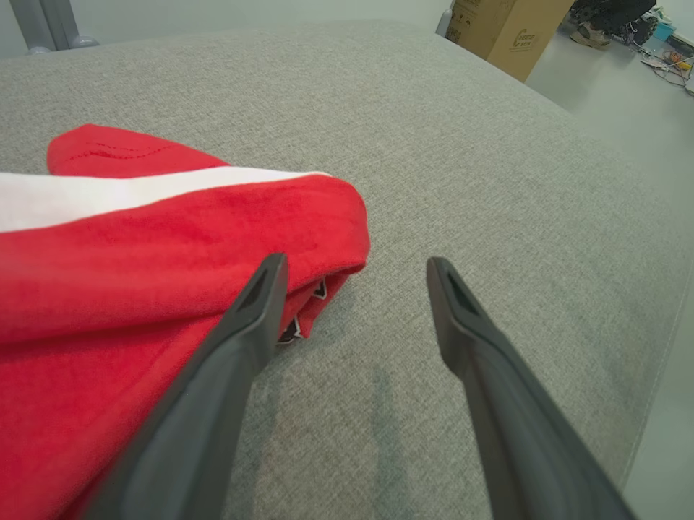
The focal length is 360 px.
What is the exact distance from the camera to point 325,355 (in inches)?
5.64

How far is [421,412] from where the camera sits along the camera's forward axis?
0.142 metres

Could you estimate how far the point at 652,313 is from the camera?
0.677 ft

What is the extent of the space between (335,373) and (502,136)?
24.5 cm

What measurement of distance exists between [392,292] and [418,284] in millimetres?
16

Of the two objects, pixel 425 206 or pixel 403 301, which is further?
pixel 425 206

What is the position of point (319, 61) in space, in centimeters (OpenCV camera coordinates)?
(-2.2, -16.4, 28.5)

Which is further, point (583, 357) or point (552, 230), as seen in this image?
point (552, 230)

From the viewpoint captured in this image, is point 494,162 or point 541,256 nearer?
point 541,256

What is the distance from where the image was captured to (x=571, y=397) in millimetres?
162

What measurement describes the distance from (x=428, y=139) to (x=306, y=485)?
224 millimetres

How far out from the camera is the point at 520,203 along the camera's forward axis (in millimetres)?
239

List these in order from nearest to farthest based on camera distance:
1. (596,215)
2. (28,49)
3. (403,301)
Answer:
(403,301) < (596,215) < (28,49)

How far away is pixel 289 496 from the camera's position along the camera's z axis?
0.112m

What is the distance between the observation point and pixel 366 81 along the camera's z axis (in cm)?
28.3

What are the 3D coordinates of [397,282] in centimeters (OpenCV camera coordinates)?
(2.5, 1.1, 17.4)

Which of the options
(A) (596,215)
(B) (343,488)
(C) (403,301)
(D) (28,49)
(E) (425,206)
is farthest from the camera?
(D) (28,49)

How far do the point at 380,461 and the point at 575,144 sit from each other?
31.7 cm

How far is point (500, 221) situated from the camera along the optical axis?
8.74 inches

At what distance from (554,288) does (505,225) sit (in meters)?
0.047

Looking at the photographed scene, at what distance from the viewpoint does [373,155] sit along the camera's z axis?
22.5 centimetres

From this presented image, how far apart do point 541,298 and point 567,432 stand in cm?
15.1

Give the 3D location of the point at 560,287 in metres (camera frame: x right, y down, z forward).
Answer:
(0.123, 0.016, 0.203)
